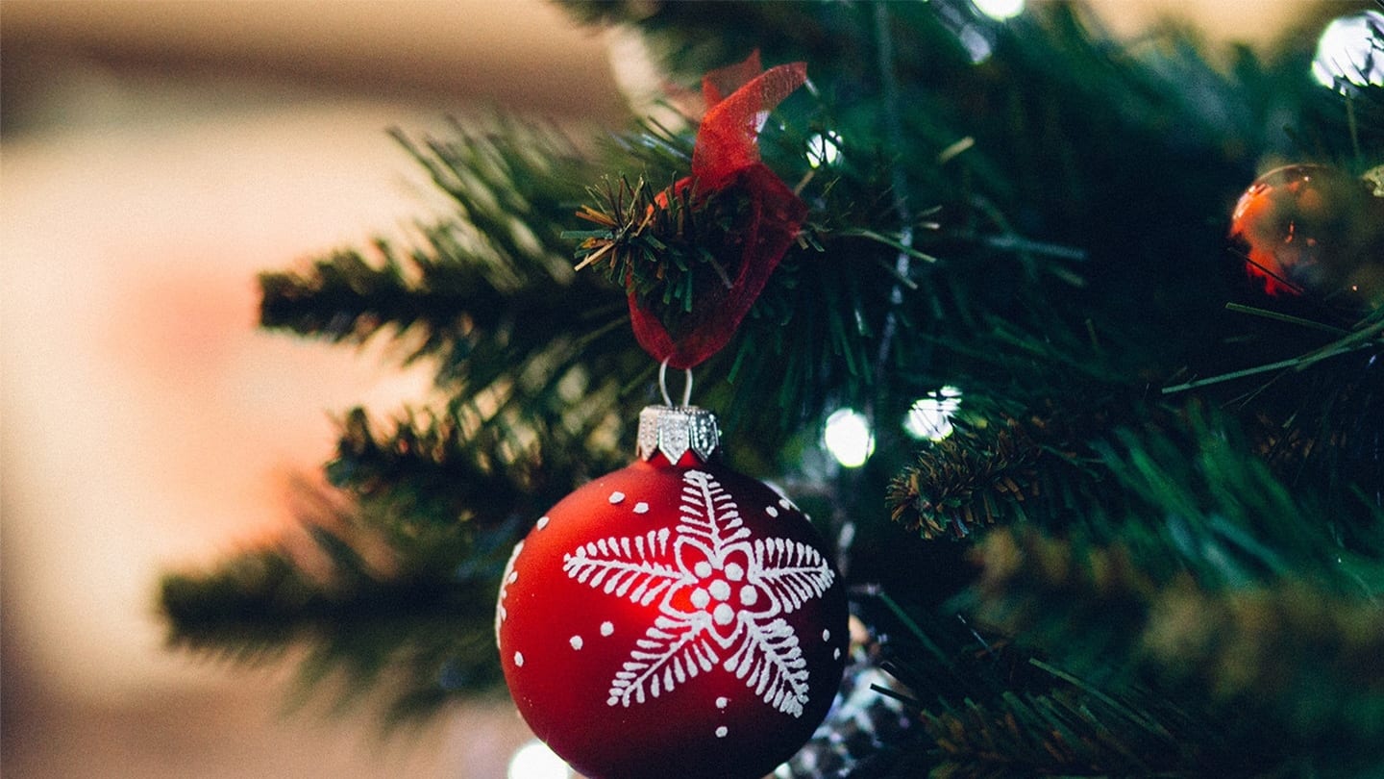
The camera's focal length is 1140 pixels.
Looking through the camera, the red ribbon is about 0.218 metres away.
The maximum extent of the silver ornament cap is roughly 0.016 metres.
